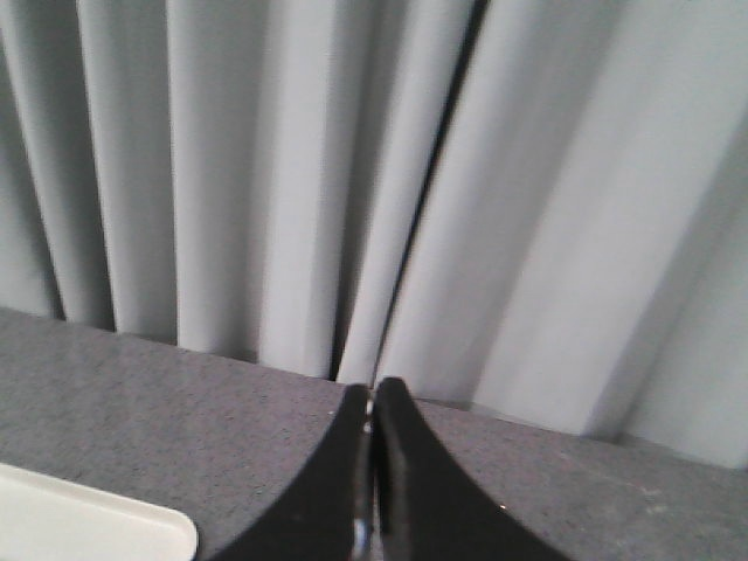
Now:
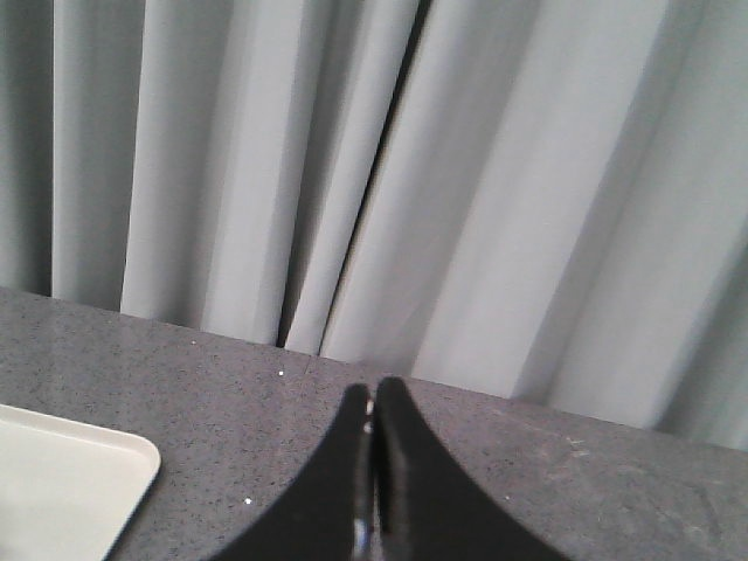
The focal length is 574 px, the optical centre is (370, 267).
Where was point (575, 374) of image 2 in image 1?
[658, 406]
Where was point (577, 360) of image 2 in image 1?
[661, 392]
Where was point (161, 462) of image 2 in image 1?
[200, 538]
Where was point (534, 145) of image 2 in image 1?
[602, 170]
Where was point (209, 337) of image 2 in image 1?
[261, 372]
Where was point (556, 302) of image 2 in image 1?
[632, 341]
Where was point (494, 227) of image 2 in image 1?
[557, 258]
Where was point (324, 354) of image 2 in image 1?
hidden
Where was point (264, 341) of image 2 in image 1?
[315, 375]
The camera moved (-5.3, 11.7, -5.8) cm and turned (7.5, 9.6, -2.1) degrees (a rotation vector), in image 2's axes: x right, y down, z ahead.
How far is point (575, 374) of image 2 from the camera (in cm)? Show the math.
Same point in image 1: (658, 406)
Lens distortion: small
With the camera's turn undone = (658, 406) rotated by (-7.5, -9.6, 2.1) degrees = (549, 485)
Shift in y = 485 - 374 = 111 px
Pixels from centre = 485 - 267 = 218 px
Depth = (focal length * move down - pixels from centre * move ahead) / shift = (574 * 11.7 - 218 * (-5.8)) / 111 = (6715.8 - (-1264.4)) / 111 = 7980.2 / 111 = 71.9 cm
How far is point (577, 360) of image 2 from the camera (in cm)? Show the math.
Same point in image 1: (661, 392)
Lens distortion: small
With the camera's turn undone = (661, 392) rotated by (-7.5, -9.6, 2.1) degrees = (551, 471)
Shift in y = 471 - 360 = 111 px
Pixels from centre = 471 - 267 = 204 px
Depth = (focal length * move down - pixels from centre * move ahead) / shift = (574 * 11.7 - 204 * (-5.8)) / 111 = (6715.8 - (-1183.2)) / 111 = 7899 / 111 = 71.2 cm
